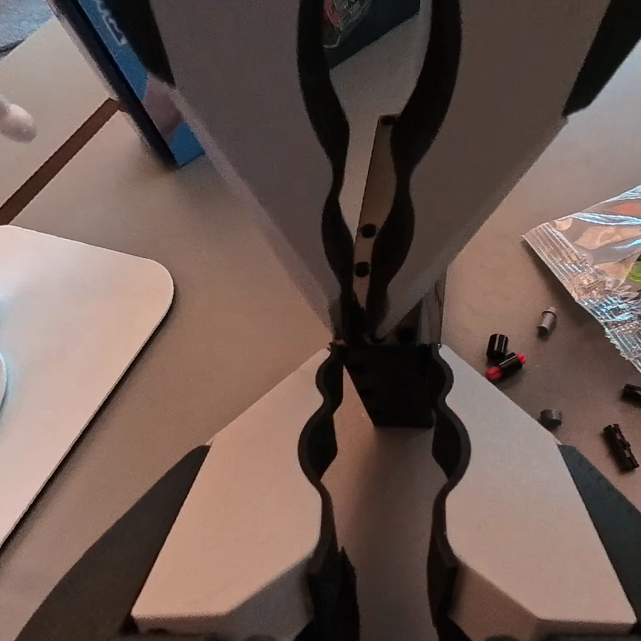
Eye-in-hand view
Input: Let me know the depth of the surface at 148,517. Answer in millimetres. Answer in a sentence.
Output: From the lens, the surface at 148,517 is about 78 millimetres away.
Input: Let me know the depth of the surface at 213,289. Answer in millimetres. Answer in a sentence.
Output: From the lens, the surface at 213,289 is about 246 millimetres away.
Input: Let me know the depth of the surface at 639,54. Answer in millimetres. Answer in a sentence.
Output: From the lens, the surface at 639,54 is about 260 millimetres away.
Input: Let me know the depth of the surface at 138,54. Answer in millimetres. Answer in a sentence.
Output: From the lens, the surface at 138,54 is about 74 millimetres away.
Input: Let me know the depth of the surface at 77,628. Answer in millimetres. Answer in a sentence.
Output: From the lens, the surface at 77,628 is about 60 millimetres away.
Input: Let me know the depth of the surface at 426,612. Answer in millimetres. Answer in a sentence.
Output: From the lens, the surface at 426,612 is about 130 millimetres away.
